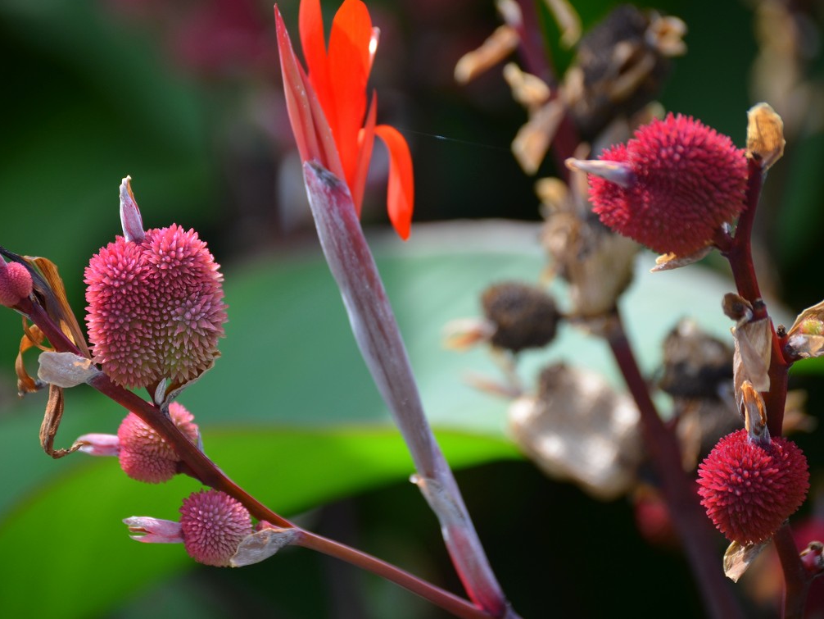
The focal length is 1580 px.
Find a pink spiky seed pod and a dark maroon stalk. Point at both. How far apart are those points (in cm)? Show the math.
Pink spiky seed pod: pixel (156, 307), depth ≈ 25.5 cm
Dark maroon stalk: pixel (156, 422), depth ≈ 25.7 cm
Gap in the image plane ≈ 1.9 cm
Depth gap = 25.7 - 25.5 = 0.2 cm
Straight-line distance = √(gap in the image plane² + depth gap²) = √(1.9² + 0.2²) = 1.9 cm
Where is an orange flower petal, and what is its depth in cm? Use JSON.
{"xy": [349, 76], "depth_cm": 27.2}
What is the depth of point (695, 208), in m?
0.249
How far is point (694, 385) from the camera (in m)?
0.360
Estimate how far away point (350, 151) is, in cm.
28.2
